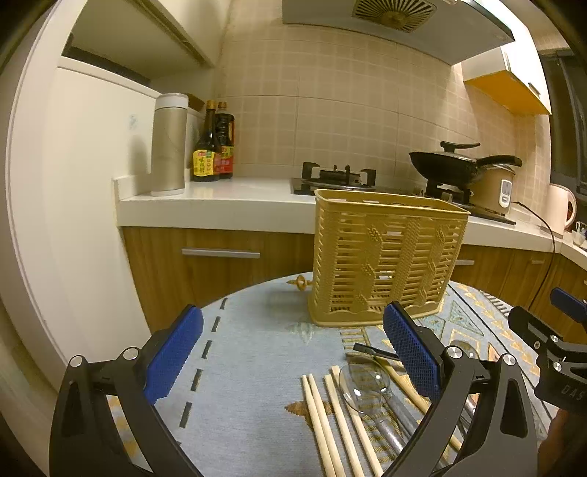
Behind the point at column 415, row 282, at a greater camera distance, sits the point at column 456, row 85, by 491 millimeters.
Going straight from the point at column 415, row 282 to the point at column 131, row 207 covers 473 millimeters.
The camera is separated from the point at column 331, row 342 by 228 millimeters.
The segment joining the point at column 331, row 342 and the point at column 456, row 85 has a length of 1345 millimeters.
In this image, the depth of the point at column 131, row 207 is roughly 341 millimeters.
Of the point at column 147, row 228 and the point at column 252, row 105, the one farther from the camera is the point at column 252, row 105.
The distance of the point at column 252, row 105 from the point at column 231, row 159 is about 277 millimeters.
